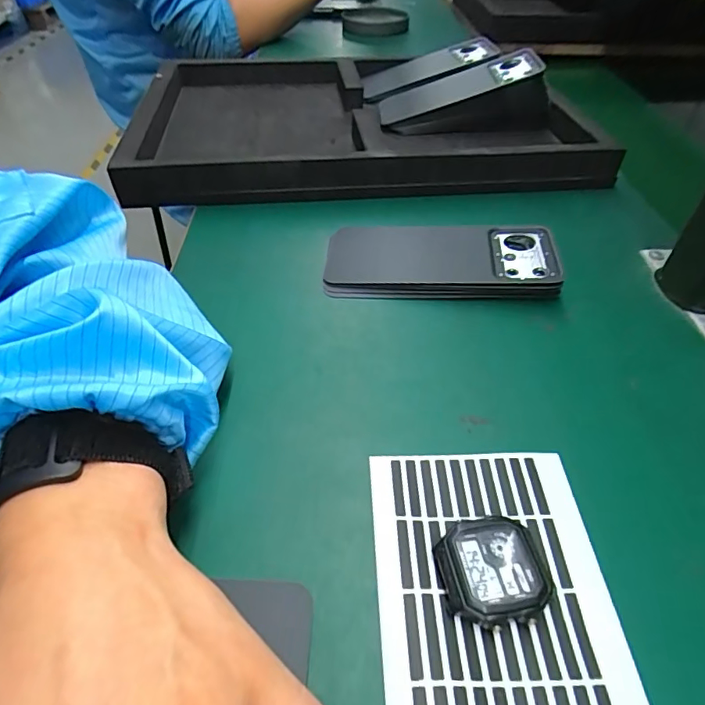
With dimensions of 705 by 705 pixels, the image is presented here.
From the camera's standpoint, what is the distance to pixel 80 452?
0.179 m

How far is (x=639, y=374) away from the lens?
286 mm

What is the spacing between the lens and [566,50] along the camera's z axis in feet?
2.185

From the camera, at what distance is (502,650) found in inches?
7.30

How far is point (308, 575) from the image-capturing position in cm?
20.6

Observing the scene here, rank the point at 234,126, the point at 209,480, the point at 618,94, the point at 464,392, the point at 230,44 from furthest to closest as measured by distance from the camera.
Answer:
the point at 230,44 → the point at 618,94 → the point at 234,126 → the point at 464,392 → the point at 209,480

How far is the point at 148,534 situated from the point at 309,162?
1.059ft

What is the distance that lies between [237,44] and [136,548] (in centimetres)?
80.5

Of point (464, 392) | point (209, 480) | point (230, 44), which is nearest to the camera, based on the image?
point (209, 480)

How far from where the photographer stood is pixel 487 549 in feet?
0.663

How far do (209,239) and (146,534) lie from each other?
26.5 cm

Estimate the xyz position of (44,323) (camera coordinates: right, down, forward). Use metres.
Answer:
(-0.128, -0.012, 0.205)

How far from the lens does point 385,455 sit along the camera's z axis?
246 mm

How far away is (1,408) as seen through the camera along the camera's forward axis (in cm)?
17.7

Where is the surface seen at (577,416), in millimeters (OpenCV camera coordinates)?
(121, 34, 264)

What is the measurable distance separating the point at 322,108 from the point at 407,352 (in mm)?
385

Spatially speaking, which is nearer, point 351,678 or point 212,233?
point 351,678

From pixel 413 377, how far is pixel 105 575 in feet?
0.593

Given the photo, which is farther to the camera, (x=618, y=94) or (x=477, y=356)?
(x=618, y=94)

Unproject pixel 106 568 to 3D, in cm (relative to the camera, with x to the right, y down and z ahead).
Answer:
(-7.7, 6.8, 15.4)

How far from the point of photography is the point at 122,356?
20.8cm

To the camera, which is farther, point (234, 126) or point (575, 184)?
point (234, 126)

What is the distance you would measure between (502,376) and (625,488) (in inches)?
3.34
